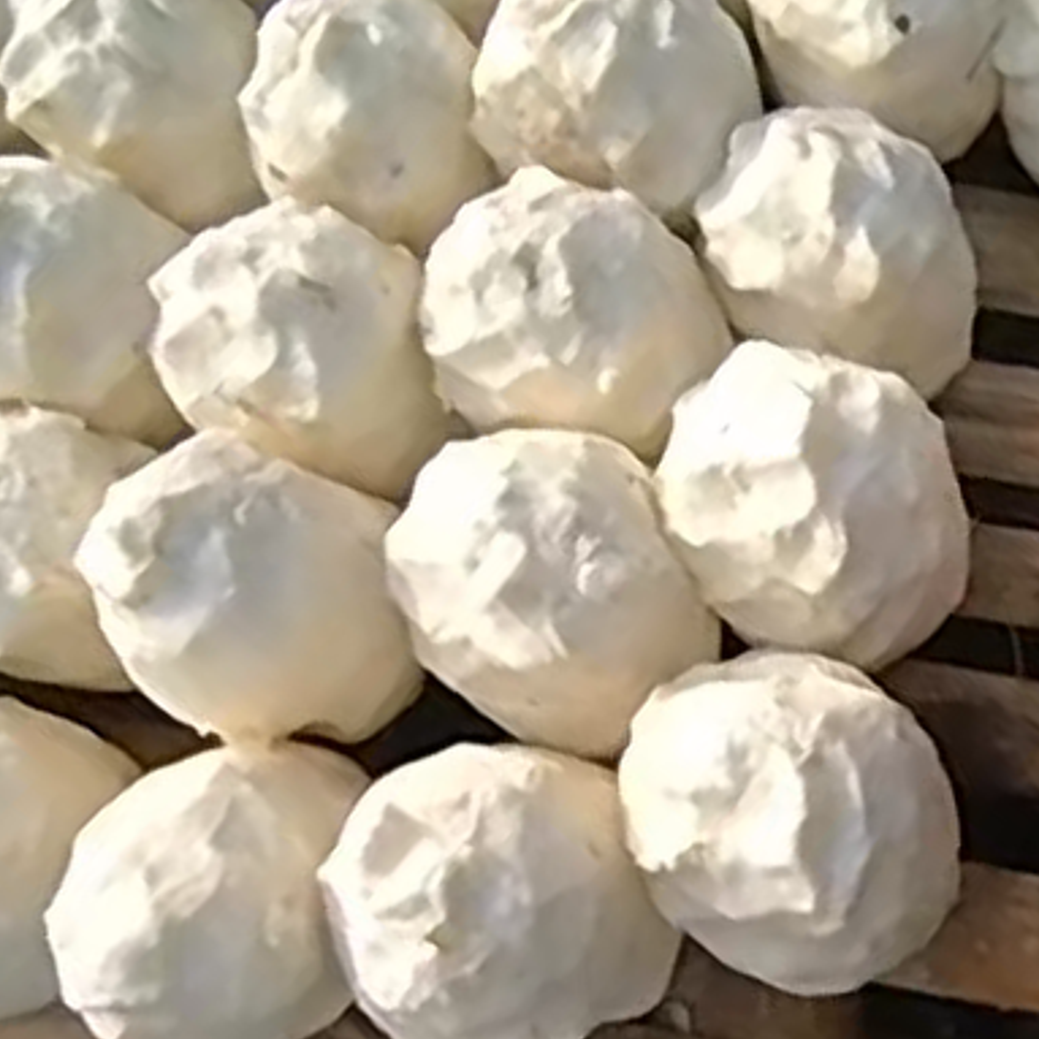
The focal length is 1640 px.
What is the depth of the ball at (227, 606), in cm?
47.4
